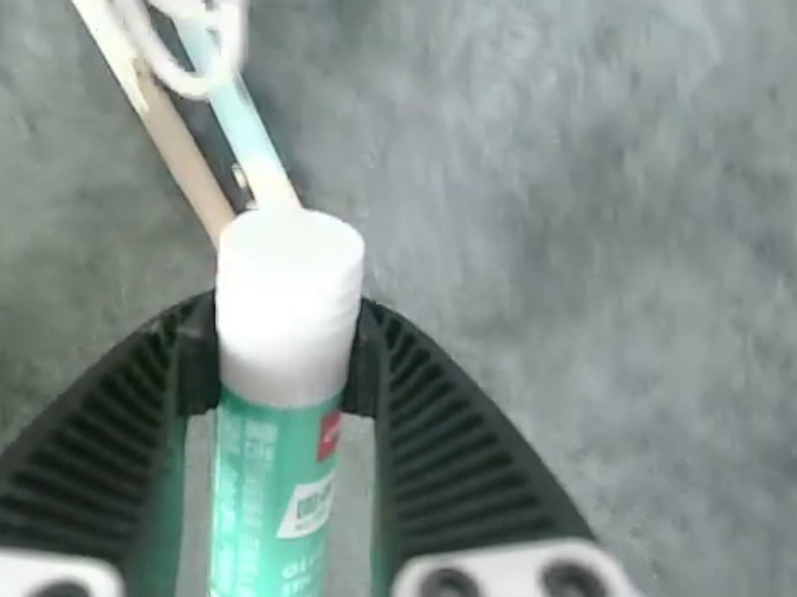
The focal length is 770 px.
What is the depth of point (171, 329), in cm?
12.1
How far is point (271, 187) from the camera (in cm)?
24.9
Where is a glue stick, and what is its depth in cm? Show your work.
Location: (289, 271)
Endpoints: (220, 405), (339, 411)
Size in pixels = √((339 - 220)² + (411 - 405)²) = 119 px
Real size ≈ 1.9 cm
Distance from the camera = focal length · real size / size in pixels = 770 · 1.9 / 119 = 12.3 cm
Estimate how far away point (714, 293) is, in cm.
24.6
